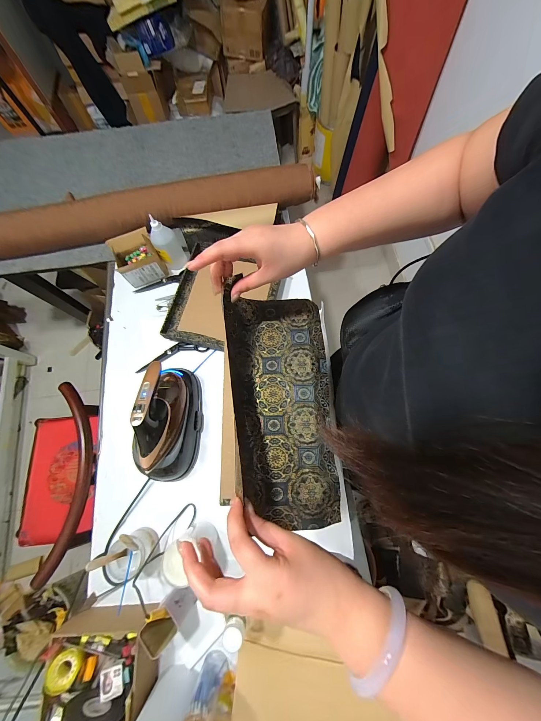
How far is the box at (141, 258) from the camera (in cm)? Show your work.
Endpoints: (127, 233), (149, 286)
Physical span ≈ 18.9 cm
Apparent span = √((149 − 127)² + (286 − 233)²) = 57 px
Focal length ≈ 260 px
Distance from the camera = focal length × physical span / apparent span = 260 × 18.9 / 57 = 86.2 cm
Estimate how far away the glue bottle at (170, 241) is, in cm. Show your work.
Endpoints: (148, 215), (183, 269)
Physical span ≈ 20.8 cm
Apparent span = √((183 − 148)² + (269 − 215)²) = 64 px
Distance from the camera = focal length × physical span / apparent span = 260 × 20.8 / 64 = 84.5 cm
